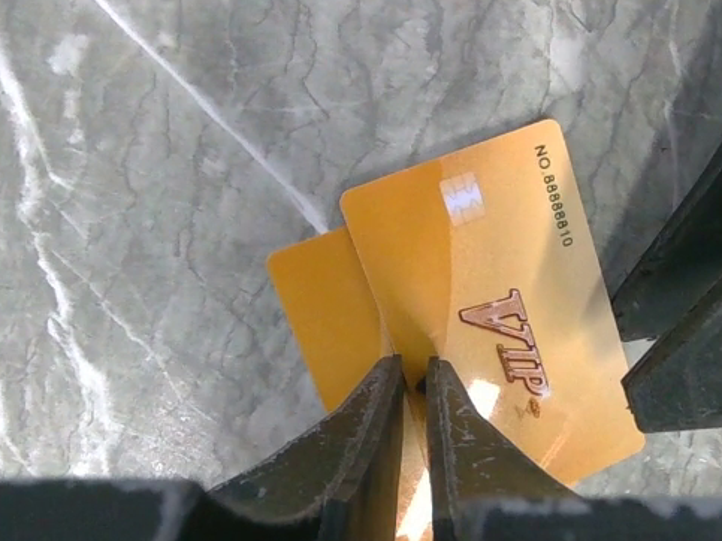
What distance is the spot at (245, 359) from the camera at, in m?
0.15 m
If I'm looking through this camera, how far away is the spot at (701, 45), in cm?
15 cm
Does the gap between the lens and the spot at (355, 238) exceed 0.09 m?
yes
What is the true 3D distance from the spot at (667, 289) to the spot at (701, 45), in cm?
6 cm
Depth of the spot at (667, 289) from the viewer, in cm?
15 cm
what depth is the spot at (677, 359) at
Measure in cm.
11 cm
